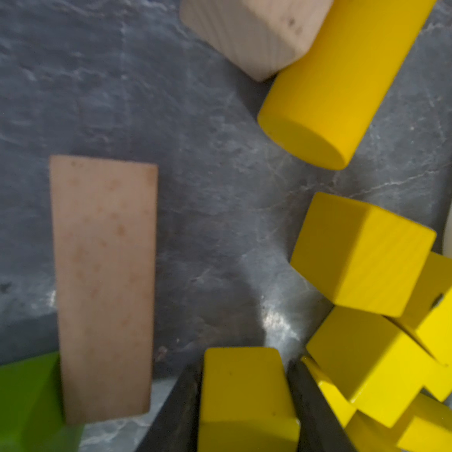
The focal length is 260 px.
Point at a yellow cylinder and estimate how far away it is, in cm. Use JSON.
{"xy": [342, 80], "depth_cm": 6.5}
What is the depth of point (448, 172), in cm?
11.9
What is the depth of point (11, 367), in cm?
8.0
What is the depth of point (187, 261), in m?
0.093
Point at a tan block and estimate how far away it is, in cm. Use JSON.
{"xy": [257, 32], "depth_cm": 6.0}
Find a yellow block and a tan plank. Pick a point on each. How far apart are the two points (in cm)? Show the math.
Yellow block: at (246, 408), depth ≈ 7.2 cm
Tan plank: at (105, 283), depth ≈ 7.2 cm
Gap across the image ≈ 5.0 cm
Depth gap = 7.2 - 7.2 = 0.0 cm
Distance = √(gap across the image² + depth gap²) = √(5.0² + 0.0²) = 5.0 cm
